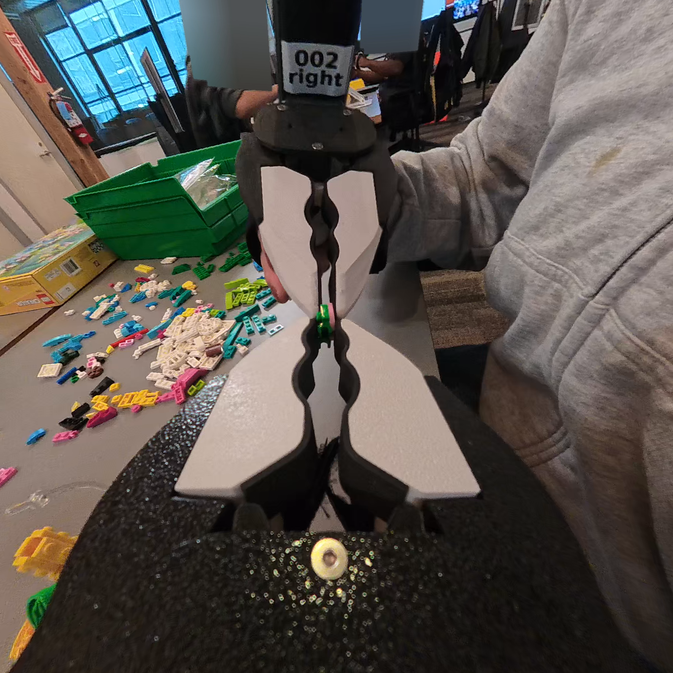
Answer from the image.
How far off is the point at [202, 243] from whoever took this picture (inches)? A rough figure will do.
20

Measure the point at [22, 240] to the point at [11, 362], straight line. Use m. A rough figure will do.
4.48

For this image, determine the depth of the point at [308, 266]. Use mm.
142

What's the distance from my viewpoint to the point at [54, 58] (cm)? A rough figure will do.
412

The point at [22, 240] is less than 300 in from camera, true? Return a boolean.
True

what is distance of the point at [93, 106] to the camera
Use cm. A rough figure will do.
442

